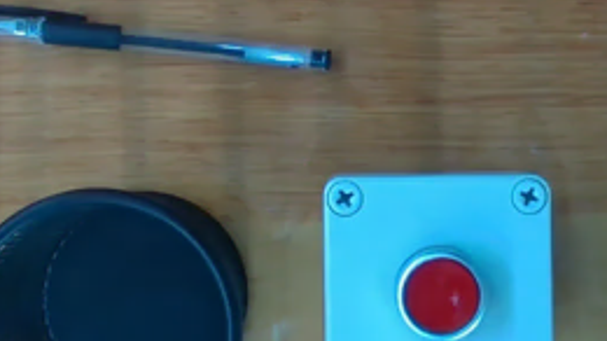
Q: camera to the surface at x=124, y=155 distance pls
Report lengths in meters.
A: Around 0.424 m.
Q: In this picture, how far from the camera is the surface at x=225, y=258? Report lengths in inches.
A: The surface at x=225, y=258 sits about 14.1 in away.
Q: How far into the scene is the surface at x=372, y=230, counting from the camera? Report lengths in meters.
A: I'd say 0.340 m.
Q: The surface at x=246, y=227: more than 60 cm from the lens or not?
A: no
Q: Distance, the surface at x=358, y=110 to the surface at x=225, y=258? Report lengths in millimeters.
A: ~97 mm
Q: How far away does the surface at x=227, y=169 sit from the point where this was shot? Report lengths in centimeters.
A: Close to 42.4 cm.
